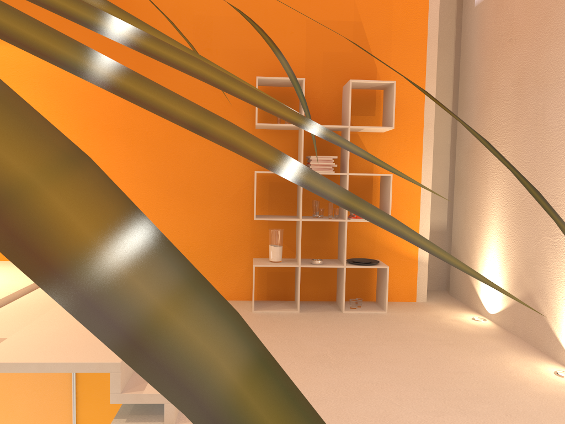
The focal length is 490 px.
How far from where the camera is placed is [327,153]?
4550 mm

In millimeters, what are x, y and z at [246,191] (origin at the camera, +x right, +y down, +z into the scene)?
(-335, -192, 4539)

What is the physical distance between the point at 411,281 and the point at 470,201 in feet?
3.05

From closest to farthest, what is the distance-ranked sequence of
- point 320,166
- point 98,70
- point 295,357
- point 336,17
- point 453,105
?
point 98,70 < point 295,357 < point 320,166 < point 336,17 < point 453,105

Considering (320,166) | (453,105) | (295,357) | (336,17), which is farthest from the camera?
(453,105)

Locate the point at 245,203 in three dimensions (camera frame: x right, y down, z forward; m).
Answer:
(-0.35, -0.07, 4.55)

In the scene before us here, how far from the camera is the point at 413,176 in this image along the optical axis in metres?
4.61

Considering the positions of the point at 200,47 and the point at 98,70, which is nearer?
the point at 98,70

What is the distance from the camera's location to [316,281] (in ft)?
15.2

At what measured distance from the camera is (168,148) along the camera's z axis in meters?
4.47

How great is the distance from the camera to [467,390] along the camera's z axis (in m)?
2.75

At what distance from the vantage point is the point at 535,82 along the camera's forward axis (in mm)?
3533

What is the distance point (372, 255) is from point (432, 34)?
2.12 meters

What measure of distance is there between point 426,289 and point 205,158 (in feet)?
7.98

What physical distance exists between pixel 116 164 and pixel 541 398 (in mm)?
3720

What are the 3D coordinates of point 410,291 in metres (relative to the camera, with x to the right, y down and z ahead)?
(1.23, 0.76, 4.69)

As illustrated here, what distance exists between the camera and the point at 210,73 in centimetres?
27

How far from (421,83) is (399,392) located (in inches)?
116

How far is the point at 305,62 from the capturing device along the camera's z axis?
4478mm

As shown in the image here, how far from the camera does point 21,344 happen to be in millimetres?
2473

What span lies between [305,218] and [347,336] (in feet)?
3.54

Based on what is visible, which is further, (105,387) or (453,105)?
(453,105)
